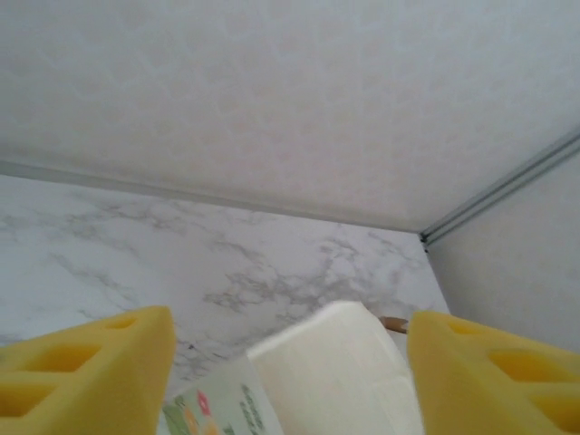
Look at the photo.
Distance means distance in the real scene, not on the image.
| point-to-point distance point x=268, y=113–point x=442, y=287 | 627 millimetres |
| point x=483, y=188 to point x=294, y=132 dist | 501 millimetres |
| nearest pick (point x=442, y=287, point x=233, y=126) | point x=233, y=126 |
